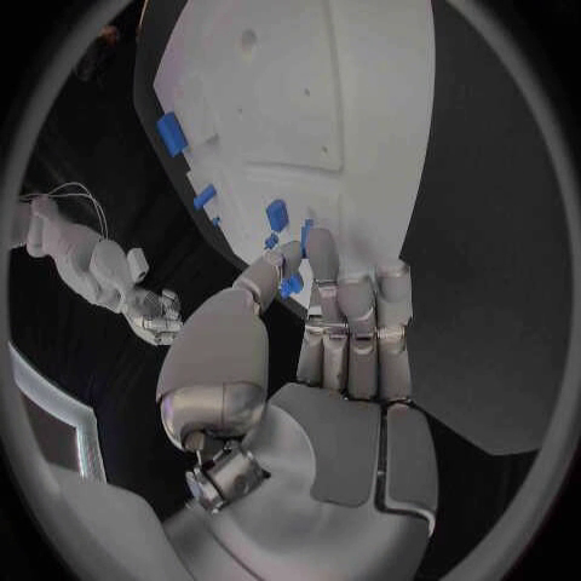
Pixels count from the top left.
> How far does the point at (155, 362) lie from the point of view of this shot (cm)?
76.9
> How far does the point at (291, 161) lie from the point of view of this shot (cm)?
10.5
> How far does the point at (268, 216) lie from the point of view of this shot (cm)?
14.3
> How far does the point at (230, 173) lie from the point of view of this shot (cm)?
17.3
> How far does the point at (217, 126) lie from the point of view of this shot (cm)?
12.8
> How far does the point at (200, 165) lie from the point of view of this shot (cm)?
20.8
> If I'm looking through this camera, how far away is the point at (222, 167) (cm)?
17.5
